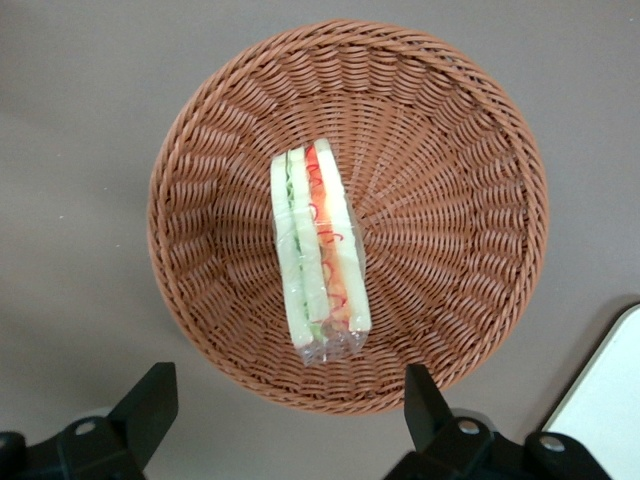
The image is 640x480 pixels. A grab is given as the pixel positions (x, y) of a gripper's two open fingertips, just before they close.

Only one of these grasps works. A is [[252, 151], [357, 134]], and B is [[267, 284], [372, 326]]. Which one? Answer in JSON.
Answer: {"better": "B", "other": "slips"}

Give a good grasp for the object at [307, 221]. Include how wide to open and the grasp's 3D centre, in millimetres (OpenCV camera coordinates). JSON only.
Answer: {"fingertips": [[270, 307], [382, 255]], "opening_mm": 79, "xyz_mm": [2, 23, 246]}

